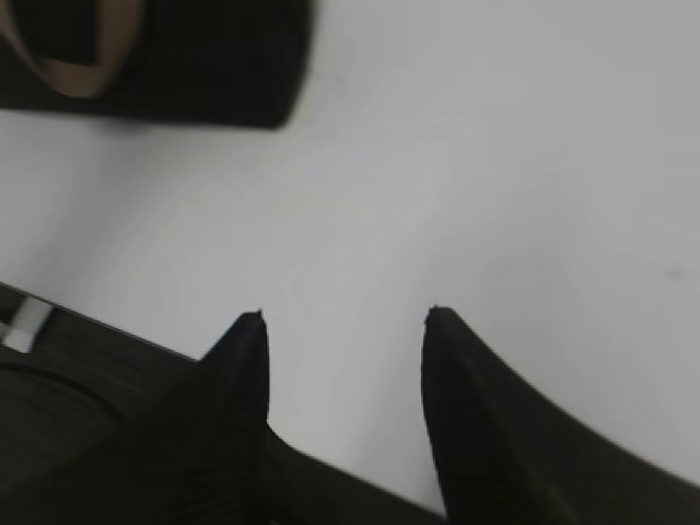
Operator: How far from the tips of my gripper is the bag seen at [198, 66]? No need to be exact. Write numbers in words.
Robot: eleven inches
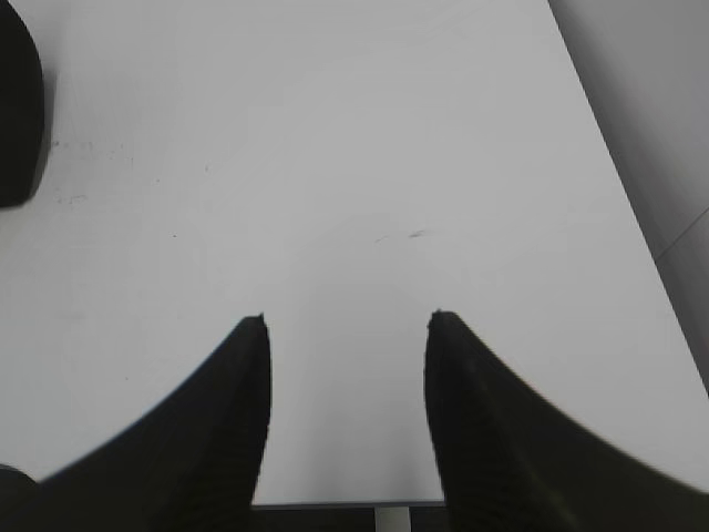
Operator: How far from the tips of my gripper is the bag seen at [17, 110]? No need to be exact. Write numbers in words.
Robot: fourteen inches
